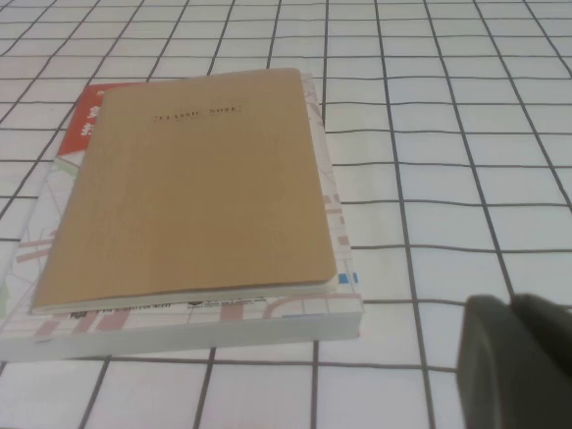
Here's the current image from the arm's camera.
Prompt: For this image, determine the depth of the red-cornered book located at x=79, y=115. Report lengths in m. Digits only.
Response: 0.430

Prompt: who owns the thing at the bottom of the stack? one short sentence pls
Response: I can't tell who owns it from the photo.

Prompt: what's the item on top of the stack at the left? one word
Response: Notebook

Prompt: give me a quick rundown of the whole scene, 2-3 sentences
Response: A tan notebook rests on a thicker book with a red corner, on the left side of a white surface marked with a dark grid. A dark, blurry shape, probably part of the gripper, pokes in at the bottom right. The rest of the surface is empty.

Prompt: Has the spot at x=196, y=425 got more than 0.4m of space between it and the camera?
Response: no

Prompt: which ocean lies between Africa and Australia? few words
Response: The Indian Ocean

